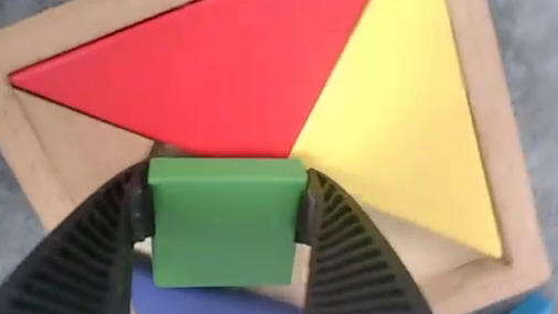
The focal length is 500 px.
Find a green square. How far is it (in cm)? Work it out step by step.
Pixel: (224, 210)
Edges: (156, 222), (296, 222)
Size in pixels = 296 - 156 = 140 px
True size ~ 3.3 cm
Depth = focal length * true size / size in pixels = 500 * 3.3 / 140 = 11.8 cm
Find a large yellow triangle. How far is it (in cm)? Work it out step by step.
Pixel: (388, 130)
Edges: (308, 119), (462, 84)
Size in pixels = sqrt((462 - 308)**2 + (119 - 84)**2) = 158 px
True size ~ 3.9 cm
Depth = focal length * true size / size in pixels = 500 * 3.9 / 158 = 12.3 cm
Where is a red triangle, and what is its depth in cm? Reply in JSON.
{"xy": [222, 75], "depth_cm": 11.7}
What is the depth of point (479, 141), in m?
0.13
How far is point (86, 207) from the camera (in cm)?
10.2
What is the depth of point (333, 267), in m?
0.09
